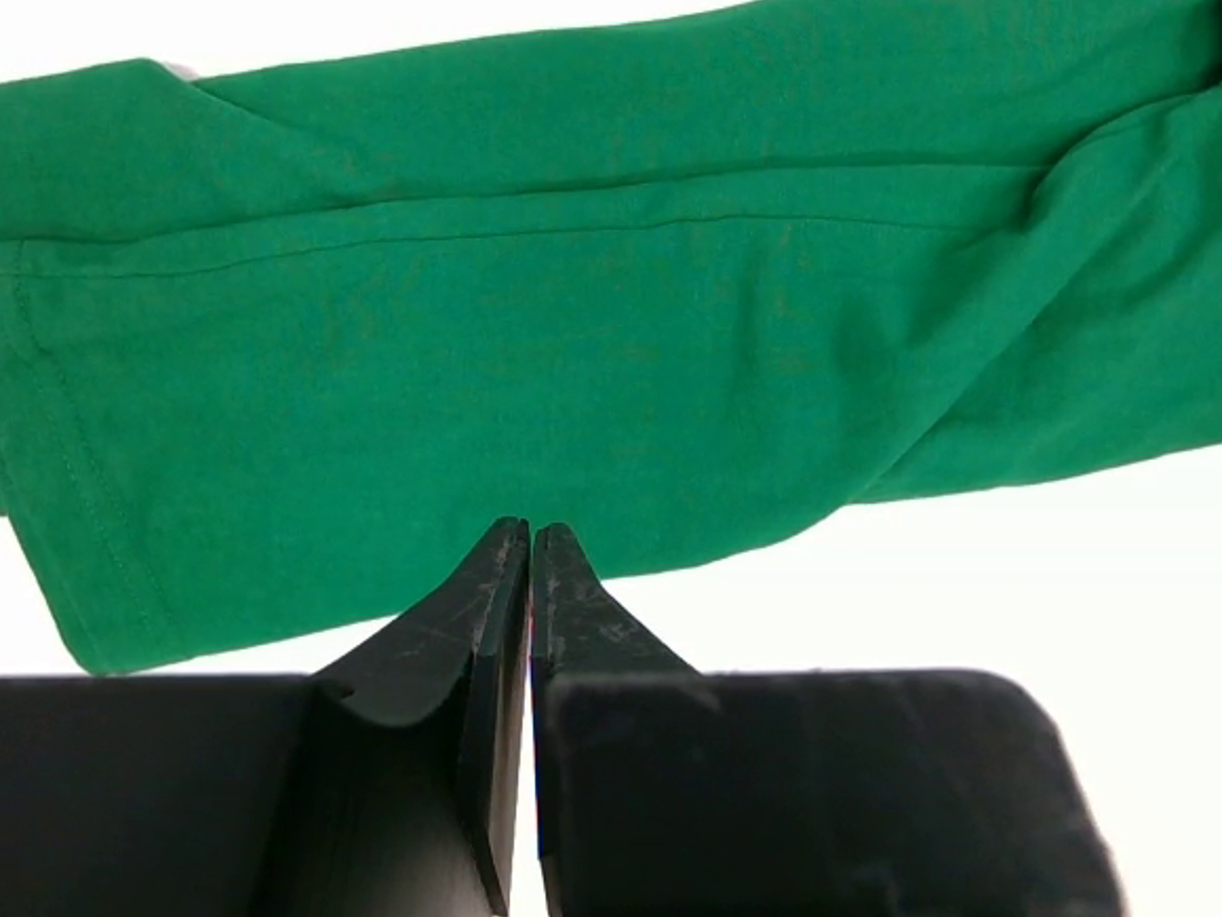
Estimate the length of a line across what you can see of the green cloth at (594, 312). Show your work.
True size: about 16.1 cm
Opposite edges: (542, 31), (642, 572)
Apparent size = sqrt((642 - 542)^2 + (572 - 31)^2) = 550 px
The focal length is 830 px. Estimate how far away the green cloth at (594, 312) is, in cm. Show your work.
Depth = focal length * true size / apparent size = 830 * 16.1 / 550 = 24.3 cm
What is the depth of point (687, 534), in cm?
26.4
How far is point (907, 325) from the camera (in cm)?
24.6
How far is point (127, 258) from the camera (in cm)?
21.0
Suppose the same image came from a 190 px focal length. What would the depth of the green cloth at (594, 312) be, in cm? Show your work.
Depth = focal length * true size / apparent size = 190 * 16.1 / 550 = 5.6 cm
